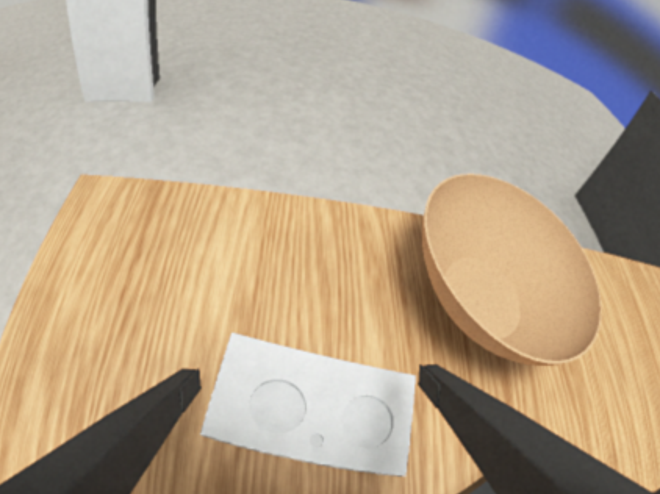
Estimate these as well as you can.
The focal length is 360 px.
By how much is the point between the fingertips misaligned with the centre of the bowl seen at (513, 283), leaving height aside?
About 162mm.
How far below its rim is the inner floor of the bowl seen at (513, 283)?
About 54mm.
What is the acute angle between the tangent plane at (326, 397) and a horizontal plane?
About 0 degrees.
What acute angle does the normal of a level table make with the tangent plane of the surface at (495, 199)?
About 28 degrees.
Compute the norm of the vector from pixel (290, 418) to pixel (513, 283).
About 208mm.
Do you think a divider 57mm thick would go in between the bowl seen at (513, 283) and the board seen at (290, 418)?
No.
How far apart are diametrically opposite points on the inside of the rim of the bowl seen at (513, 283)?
About 150mm.
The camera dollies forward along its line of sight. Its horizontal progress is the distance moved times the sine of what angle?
About 40 degrees.
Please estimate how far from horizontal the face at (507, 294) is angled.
About 1 degree.
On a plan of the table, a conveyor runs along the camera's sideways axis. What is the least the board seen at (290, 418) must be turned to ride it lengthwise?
About 9 degrees.
